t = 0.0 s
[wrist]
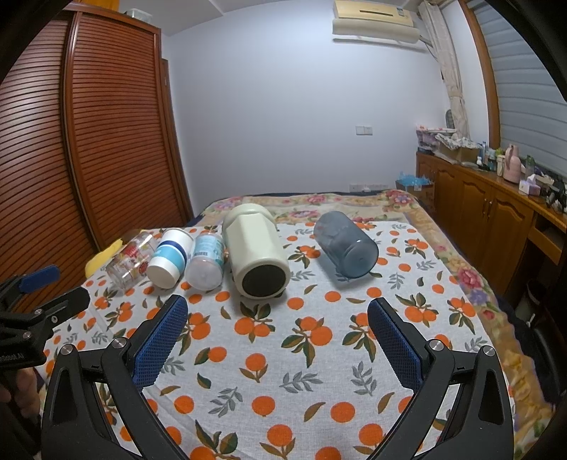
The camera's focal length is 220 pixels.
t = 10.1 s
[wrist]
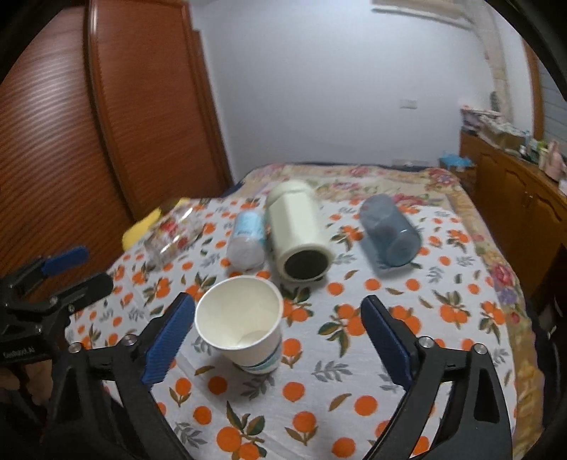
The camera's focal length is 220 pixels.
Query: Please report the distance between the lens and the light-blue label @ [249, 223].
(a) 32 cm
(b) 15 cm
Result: (a) 32 cm
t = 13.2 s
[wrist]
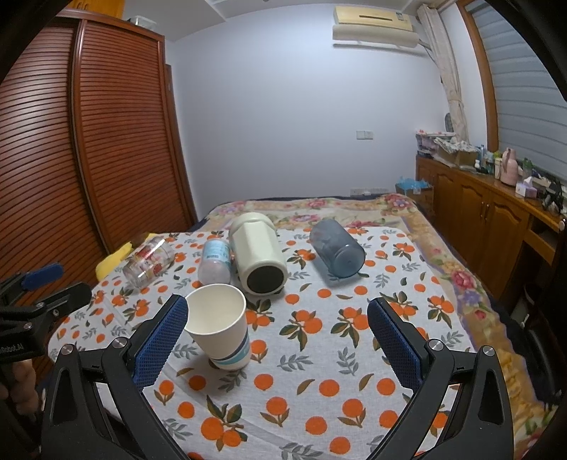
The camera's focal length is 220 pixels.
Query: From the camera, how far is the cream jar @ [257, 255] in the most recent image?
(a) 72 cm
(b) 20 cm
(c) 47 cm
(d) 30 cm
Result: (d) 30 cm
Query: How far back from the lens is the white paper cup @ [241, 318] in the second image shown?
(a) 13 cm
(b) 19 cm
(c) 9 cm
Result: (b) 19 cm
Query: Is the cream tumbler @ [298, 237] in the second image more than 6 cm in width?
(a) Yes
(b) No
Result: (a) Yes
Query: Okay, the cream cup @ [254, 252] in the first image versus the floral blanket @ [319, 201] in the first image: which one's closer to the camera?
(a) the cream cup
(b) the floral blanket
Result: (a) the cream cup
